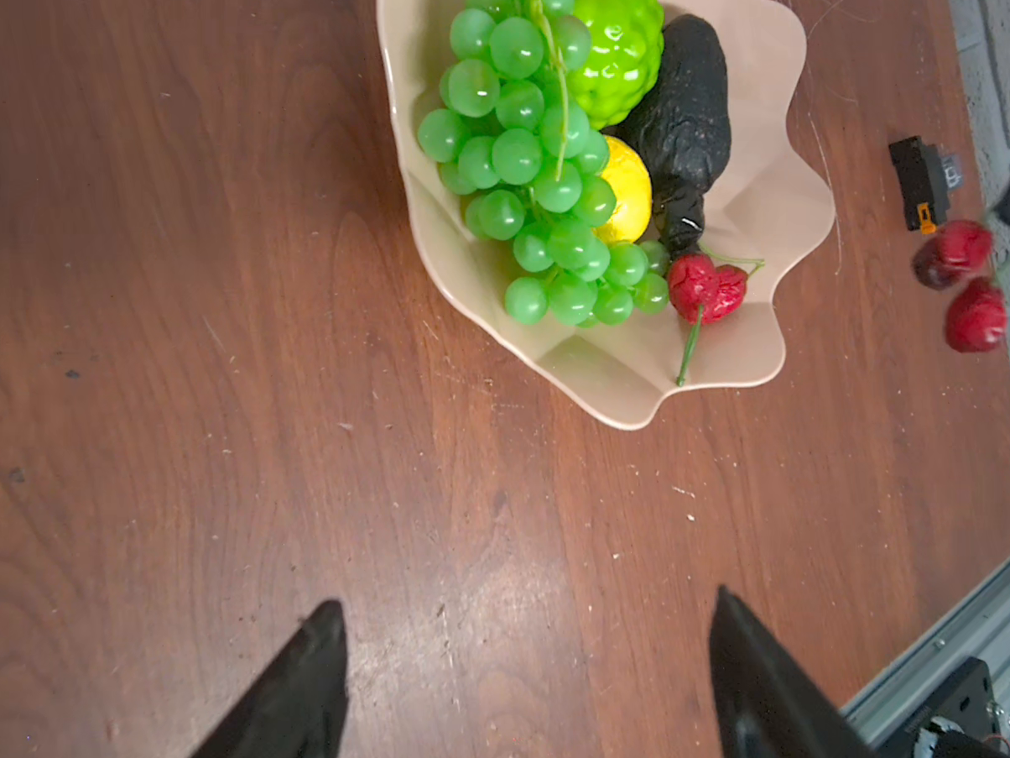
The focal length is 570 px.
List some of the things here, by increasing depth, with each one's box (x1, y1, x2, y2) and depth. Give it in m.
- yellow lemon: [595, 136, 652, 244]; 0.264 m
- black avocado: [610, 14, 731, 260]; 0.283 m
- small black orange device: [889, 136, 961, 235]; 0.471 m

